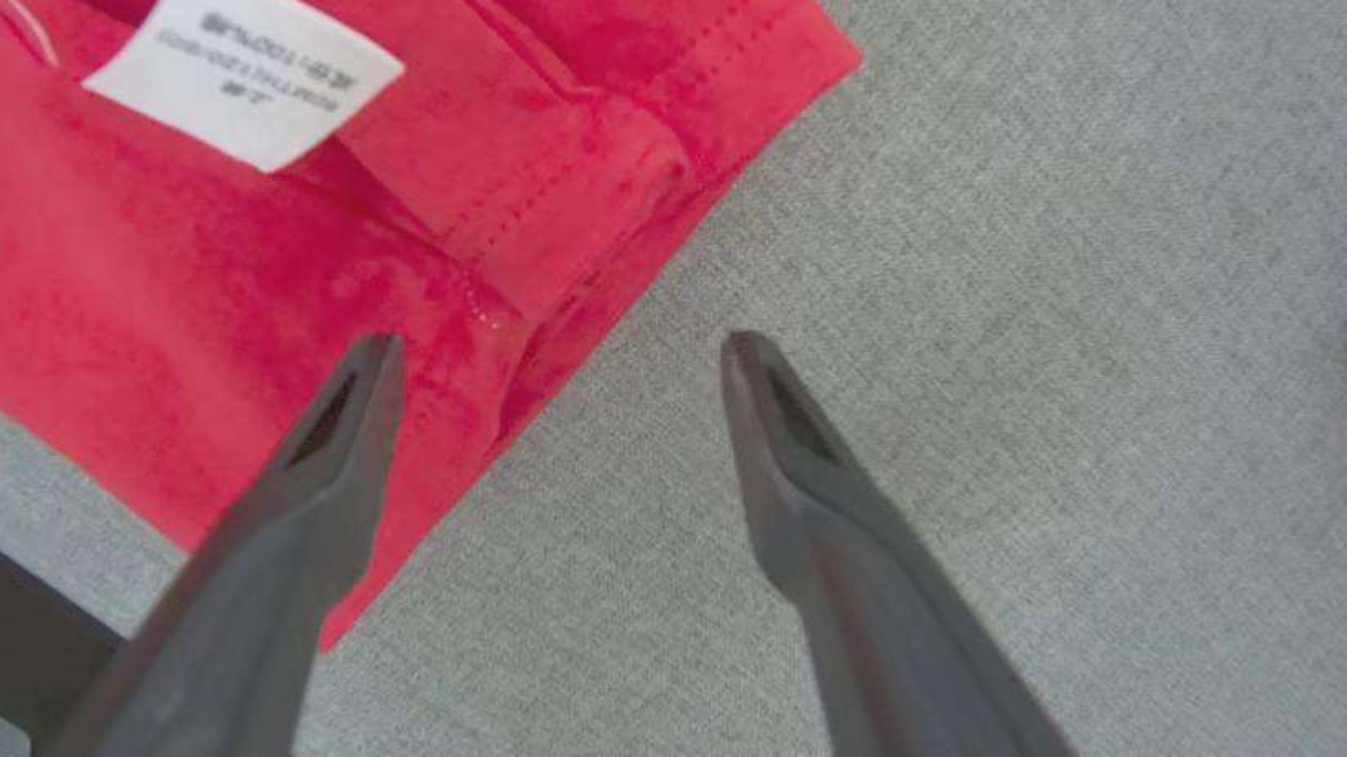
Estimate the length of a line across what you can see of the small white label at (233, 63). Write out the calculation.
Actual size ≈ 2.4 cm
Edge pixels: (146, 20), (346, 120)
Apparent size = √((346 - 146)² + (120 - 20)²) = 224 px
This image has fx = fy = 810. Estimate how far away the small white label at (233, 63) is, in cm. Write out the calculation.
Depth = focal length × actual size / apparent size = 810 × 2.4 / 224 = 8.7 cm
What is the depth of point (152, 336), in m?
0.121
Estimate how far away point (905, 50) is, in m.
0.133
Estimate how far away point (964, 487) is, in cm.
14.9
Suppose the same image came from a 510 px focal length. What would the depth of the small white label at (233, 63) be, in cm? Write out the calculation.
Depth = focal length × actual size / apparent size = 510 × 2.4 / 224 = 5.5 cm
